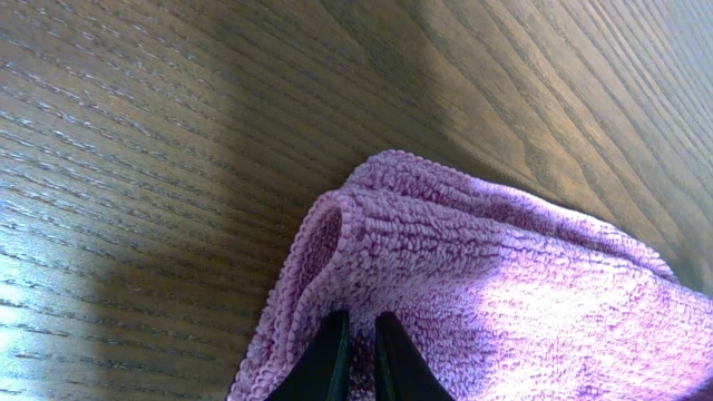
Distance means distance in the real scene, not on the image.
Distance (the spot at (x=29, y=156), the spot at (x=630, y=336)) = 9.1 in.
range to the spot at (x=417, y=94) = 4.8 in.
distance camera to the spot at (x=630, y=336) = 6.7 in.
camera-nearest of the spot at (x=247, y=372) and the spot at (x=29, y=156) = The spot at (x=29, y=156).
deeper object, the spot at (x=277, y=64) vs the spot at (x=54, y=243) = The spot at (x=277, y=64).
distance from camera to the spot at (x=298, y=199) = 4.1 in.
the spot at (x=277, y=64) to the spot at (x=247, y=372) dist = 3.2 in.
